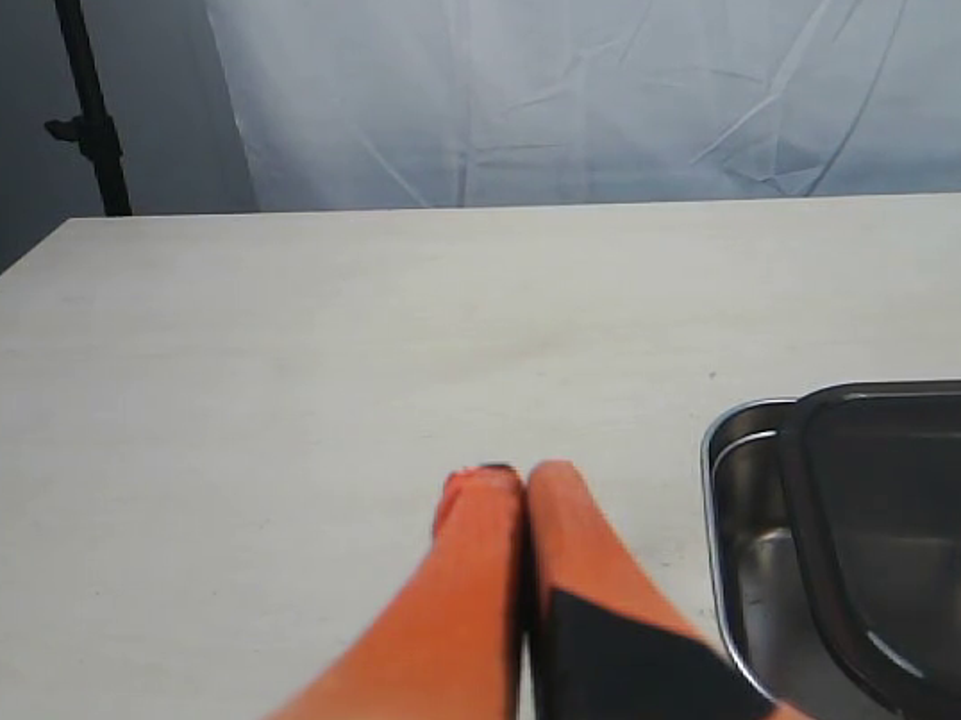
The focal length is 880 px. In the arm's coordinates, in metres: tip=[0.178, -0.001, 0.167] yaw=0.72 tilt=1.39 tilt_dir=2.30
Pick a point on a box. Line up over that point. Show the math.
Box: pixel (749, 517)
Going straight down, the gripper lands: below the picture
Offset right in the picture ≈ 0.092 m
Offset up in the picture ≈ 0.178 m
Picture right, in the arm's axes = (cos(yaw), sin(yaw)) = (cos(0.72), sin(0.72)) = (0.752, 0.659)
Picture up, in the arm's axes = (-sin(yaw), cos(yaw)) = (-0.659, 0.752)
Move = offset right * picture right + offset up * picture up = 0.092 * (0.752, 0.659) + 0.178 * (-0.659, 0.752) = (-0.048, 0.194) m
Goal = tip + move = (0.178, -0.001) + (-0.048, 0.194) = (0.130, 0.193) m
Length of the move = sqrt((-0.048)^2 + 0.194^2) = 0.200 m
Lined up to begin with (within 0.02 m)? 0.200 >= 0.02, so no
